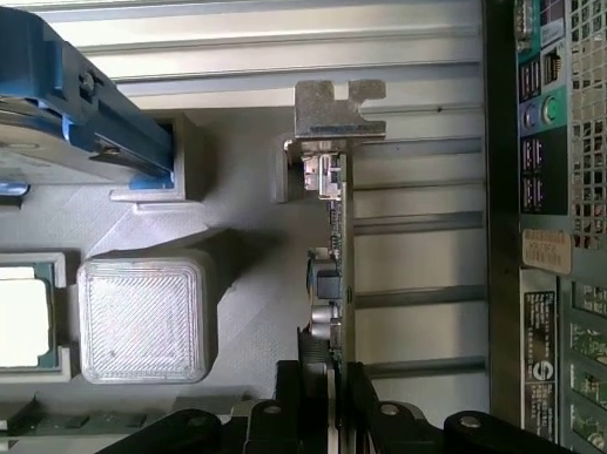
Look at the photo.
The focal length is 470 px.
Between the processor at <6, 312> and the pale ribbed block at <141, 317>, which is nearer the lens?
The pale ribbed block.
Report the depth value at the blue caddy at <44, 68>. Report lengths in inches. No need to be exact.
~3 inches.
